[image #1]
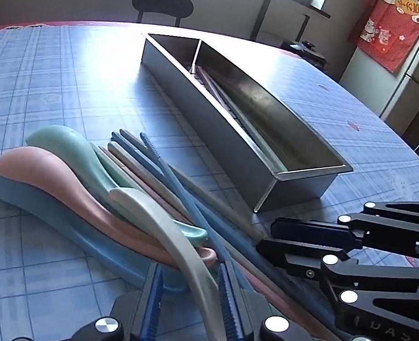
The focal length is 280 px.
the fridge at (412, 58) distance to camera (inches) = 52.4
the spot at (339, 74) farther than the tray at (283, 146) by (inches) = 66.7
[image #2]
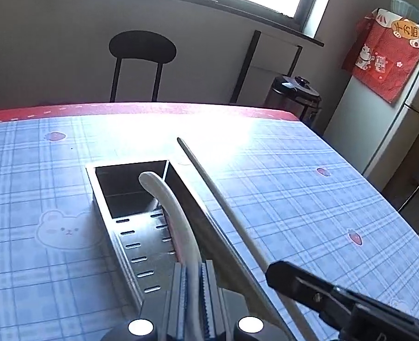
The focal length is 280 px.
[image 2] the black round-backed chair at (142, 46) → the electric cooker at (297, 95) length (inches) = 28.3
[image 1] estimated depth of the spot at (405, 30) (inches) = 51.9
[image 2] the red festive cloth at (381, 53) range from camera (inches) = 56.5
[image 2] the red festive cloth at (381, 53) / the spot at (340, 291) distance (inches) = 72.5
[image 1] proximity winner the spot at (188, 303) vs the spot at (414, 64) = spot at (188, 303)
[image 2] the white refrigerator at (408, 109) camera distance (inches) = 53.6
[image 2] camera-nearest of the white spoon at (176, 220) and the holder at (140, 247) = white spoon
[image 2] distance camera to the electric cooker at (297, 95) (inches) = 49.4
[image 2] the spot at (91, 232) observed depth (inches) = 9.7
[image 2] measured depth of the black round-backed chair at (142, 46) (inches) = 37.0
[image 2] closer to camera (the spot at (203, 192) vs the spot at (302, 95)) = spot at (203, 192)
